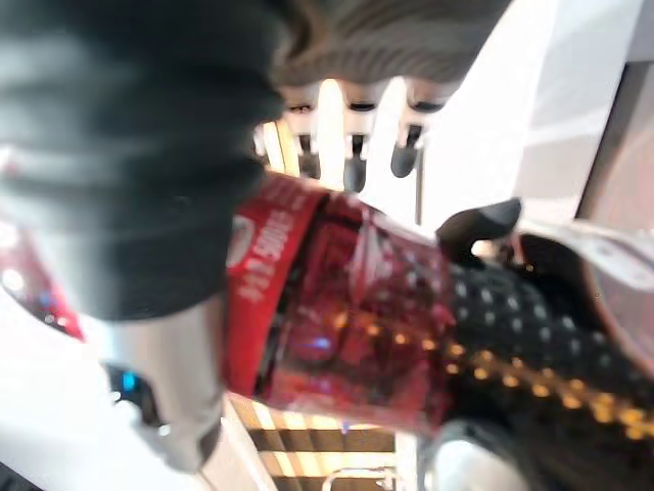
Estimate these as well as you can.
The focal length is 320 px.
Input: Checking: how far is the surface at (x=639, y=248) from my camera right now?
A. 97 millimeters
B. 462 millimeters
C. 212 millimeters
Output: A
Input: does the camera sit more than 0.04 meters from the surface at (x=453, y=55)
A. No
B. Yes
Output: B
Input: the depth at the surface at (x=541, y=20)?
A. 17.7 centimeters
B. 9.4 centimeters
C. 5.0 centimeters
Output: A
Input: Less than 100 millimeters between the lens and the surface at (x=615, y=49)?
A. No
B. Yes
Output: A
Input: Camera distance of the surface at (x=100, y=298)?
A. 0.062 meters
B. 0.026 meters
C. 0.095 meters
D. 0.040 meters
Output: A
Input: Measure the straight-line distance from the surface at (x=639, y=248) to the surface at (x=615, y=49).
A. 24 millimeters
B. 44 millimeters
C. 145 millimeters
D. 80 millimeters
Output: C
